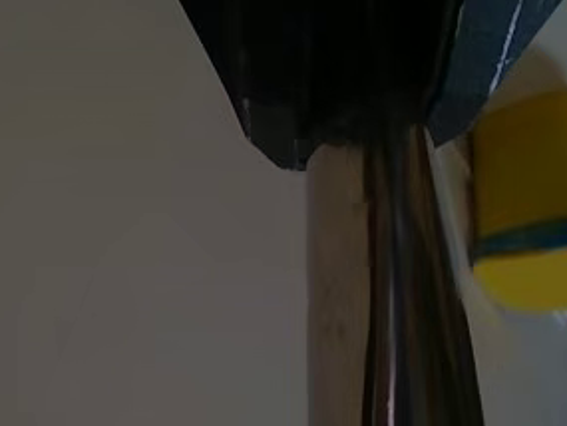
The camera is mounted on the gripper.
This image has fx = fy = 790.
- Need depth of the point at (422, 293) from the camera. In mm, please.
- 73 mm.
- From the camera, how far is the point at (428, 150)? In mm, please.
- 81 mm.
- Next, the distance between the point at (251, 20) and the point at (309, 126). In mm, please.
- 12 mm.
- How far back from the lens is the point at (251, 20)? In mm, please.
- 80 mm.
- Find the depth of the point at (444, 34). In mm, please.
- 77 mm.
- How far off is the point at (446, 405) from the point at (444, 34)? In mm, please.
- 35 mm.
